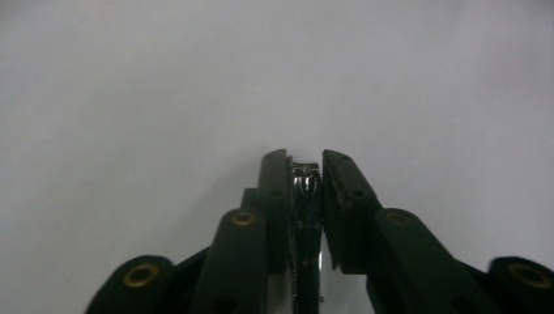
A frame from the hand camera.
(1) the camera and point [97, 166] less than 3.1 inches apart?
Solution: nope
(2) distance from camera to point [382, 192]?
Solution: approx. 4.6 inches
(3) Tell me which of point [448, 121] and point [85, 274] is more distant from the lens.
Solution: point [448, 121]
